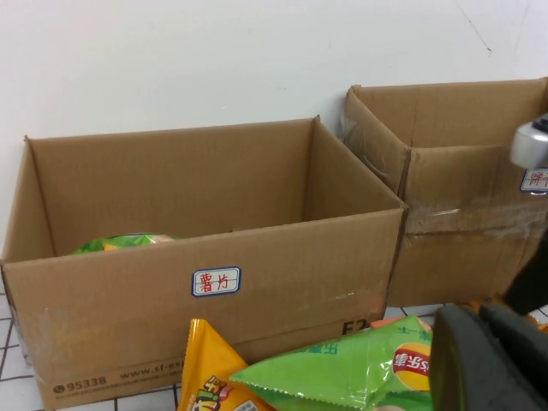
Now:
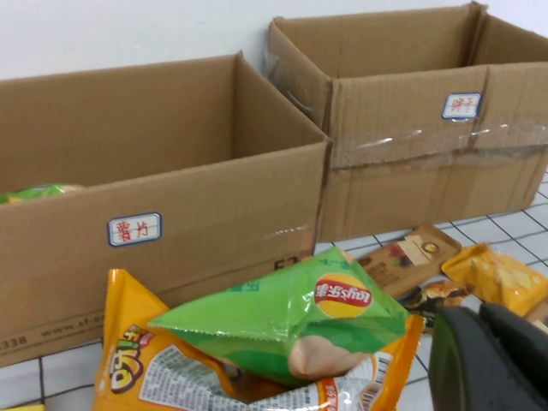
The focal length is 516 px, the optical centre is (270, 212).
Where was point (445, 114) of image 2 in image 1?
[523, 187]
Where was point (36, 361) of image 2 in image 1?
[112, 402]
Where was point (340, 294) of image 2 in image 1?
[420, 366]
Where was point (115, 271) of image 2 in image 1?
[196, 321]
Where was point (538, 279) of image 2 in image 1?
out of view
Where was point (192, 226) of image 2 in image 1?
[268, 282]
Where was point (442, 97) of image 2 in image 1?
[520, 170]
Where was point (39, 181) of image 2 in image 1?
[124, 227]
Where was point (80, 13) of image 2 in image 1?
[176, 78]
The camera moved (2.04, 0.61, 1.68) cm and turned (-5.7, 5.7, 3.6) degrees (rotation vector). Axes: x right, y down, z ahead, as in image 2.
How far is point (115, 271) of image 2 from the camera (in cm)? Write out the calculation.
Match in image 1: (196, 321)
Lens distortion: small
Corrected for the turn = (196, 321) rotated by (5.7, -5.7, -3.6) degrees = (150, 276)
Shift in x = 150 - 115 = 35 px
Pixels from centre = 150 - 270 = -120 px
Depth = (focal length * move right - pixels from centre * move ahead) / shift = (516 * 2.04 - (-120) * 1.68) / 35 = (1052.64 - (-201.6)) / 35 = 1254.24 / 35 = 35.8 cm
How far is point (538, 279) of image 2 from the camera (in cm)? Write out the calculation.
Match in image 1: out of view, so can't triangulate
Depth: about 48.8 cm
